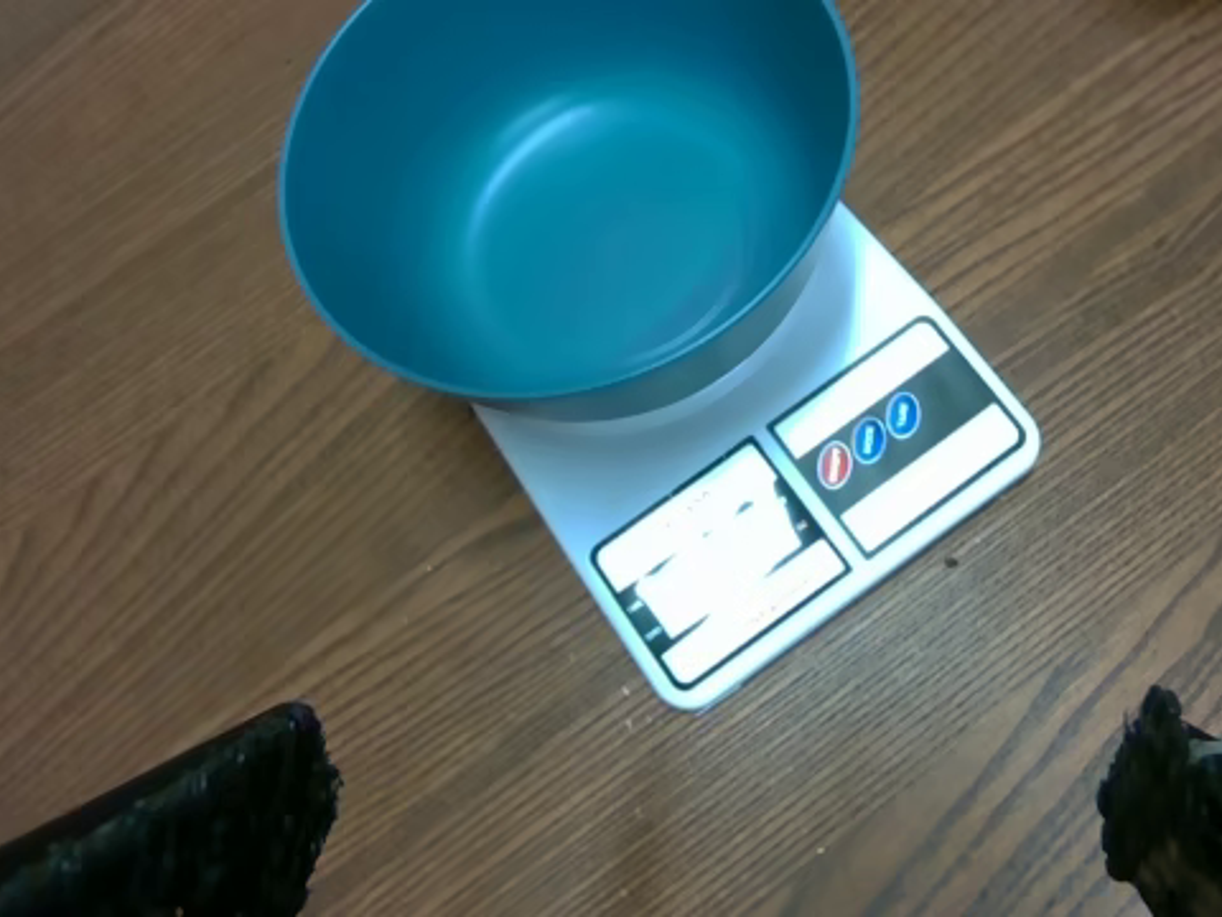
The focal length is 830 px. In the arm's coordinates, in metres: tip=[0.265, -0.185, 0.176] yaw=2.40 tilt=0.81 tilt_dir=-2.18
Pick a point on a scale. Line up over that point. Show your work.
Scale: at (737, 505)
Spot straight below the gripper: (808, 758)
Gap right in the image ≈ -0.021 m
Gap up in the image ≈ 0.079 m
Image right, in the arm's axes = (cos(yaw), sin(yaw)) = (cos(2.40), sin(2.40)) = (-0.737, 0.675)
Image up, in the arm's axes = (-sin(yaw), cos(yaw)) = (-0.675, -0.737)
Move = gap right * image right + gap up * image up = -0.021 * (-0.737, 0.675) + 0.079 * (-0.675, -0.737) = (-0.038, -0.072) m
Goal = tip + move = (0.265, -0.185) + (-0.038, -0.072) = (0.227, -0.257) m
Distance to move = sqrt((-0.038)^2 + (-0.072)^2) = 0.081 m
Lined up to begin with (within 0.02 m)? 0.081 >= 0.02, so no
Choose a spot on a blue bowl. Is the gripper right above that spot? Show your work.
Blue bowl: at (566, 161)
Spot straight below the gripper: (808, 758)
Gap right in the image ≈ -0.081 m
Gap up in the image ≈ 0.204 m
Image right, in the arm's axes = (cos(yaw), sin(yaw)) = (cos(2.40), sin(2.40)) = (-0.737, 0.675)
Image up, in the arm's axes = (-sin(yaw), cos(yaw)) = (-0.675, -0.737)
Move = gap right * image right + gap up * image up = -0.081 * (-0.737, 0.675) + 0.204 * (-0.675, -0.737) = (-0.078, -0.205) m
Goal = tip + move = (0.265, -0.185) + (-0.078, -0.205) = (0.187, -0.390) m
Distance to move = sqrt((-0.078)^2 + (-0.205)^2) = 0.219 m
Lined up (within 0.02 m)? 0.219 >= 0.02, so no
